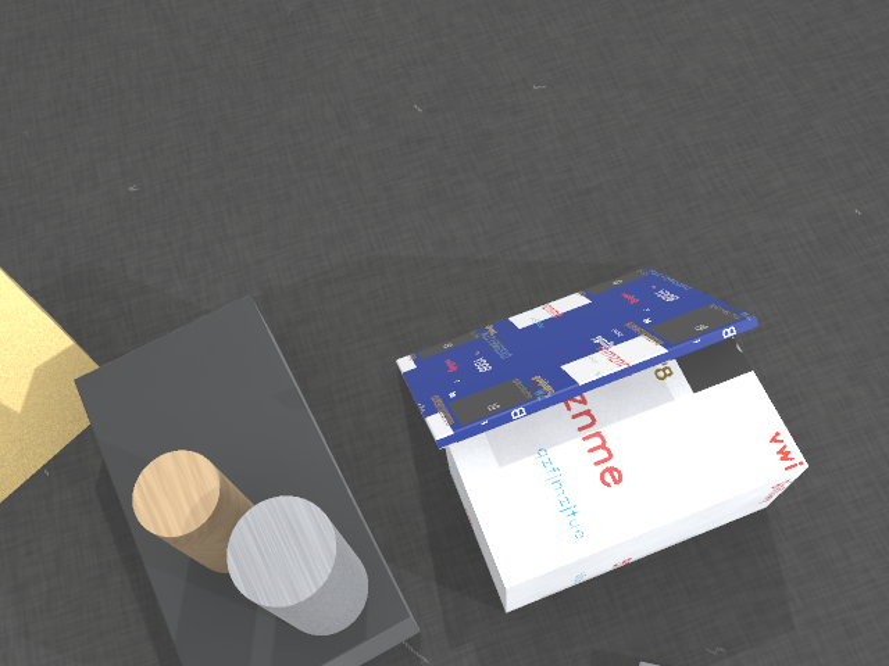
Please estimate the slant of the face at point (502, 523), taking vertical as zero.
90 degrees
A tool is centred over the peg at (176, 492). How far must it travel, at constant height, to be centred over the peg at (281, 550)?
3.7 cm
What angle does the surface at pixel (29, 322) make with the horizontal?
60 degrees
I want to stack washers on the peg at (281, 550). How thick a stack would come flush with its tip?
6.0 cm
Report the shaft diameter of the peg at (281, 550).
2.9 cm
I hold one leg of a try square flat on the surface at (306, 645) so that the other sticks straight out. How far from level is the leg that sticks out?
90 degrees
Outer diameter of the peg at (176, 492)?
2.4 cm
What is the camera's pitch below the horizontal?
65 degrees
